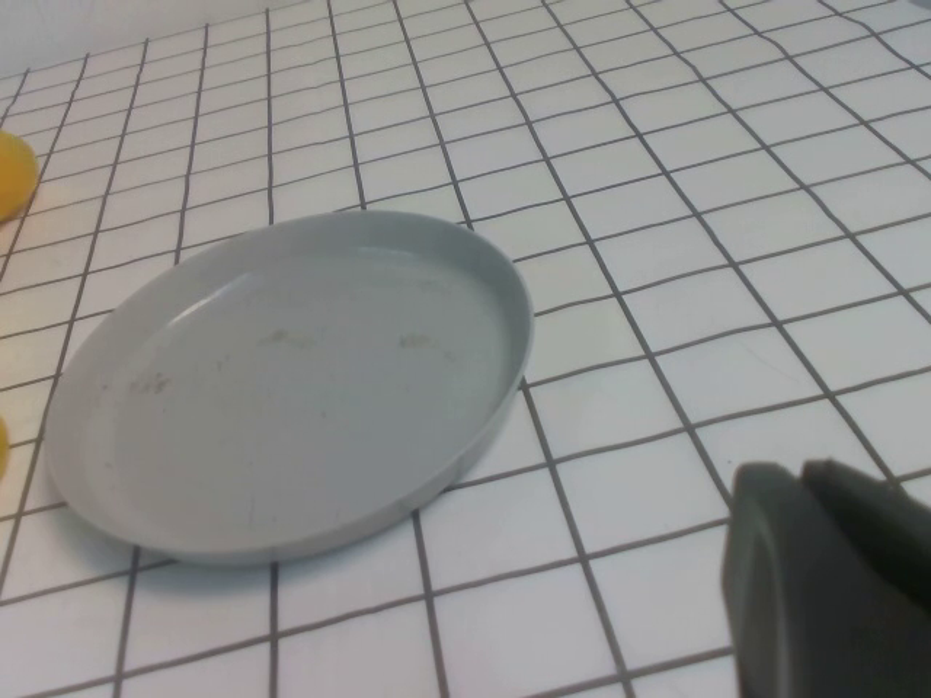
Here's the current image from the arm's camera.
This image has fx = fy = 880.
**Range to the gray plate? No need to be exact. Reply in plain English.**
35 cm.

